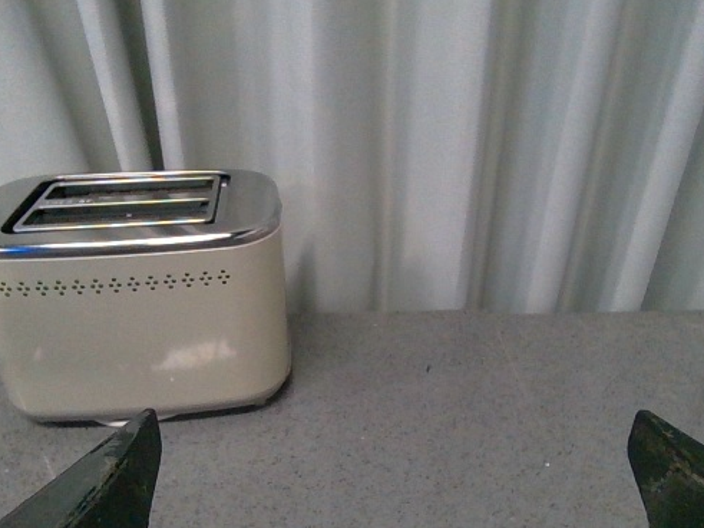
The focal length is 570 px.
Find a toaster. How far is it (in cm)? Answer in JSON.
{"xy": [124, 290], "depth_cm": 42.9}
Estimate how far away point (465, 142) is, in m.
0.572
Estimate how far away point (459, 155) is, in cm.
58.1
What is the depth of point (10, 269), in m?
0.411
